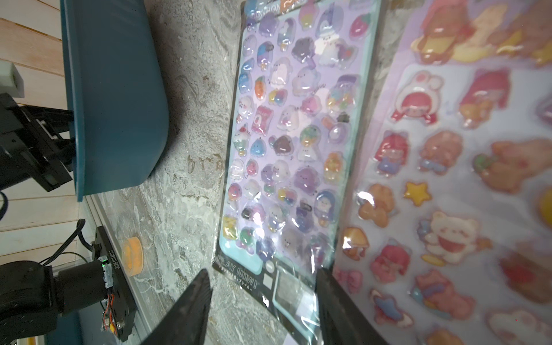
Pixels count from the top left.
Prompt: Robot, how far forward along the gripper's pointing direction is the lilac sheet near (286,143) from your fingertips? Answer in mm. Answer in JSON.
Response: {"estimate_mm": 52}

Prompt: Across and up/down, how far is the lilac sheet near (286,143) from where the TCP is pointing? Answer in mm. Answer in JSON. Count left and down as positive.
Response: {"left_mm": -12, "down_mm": -49}

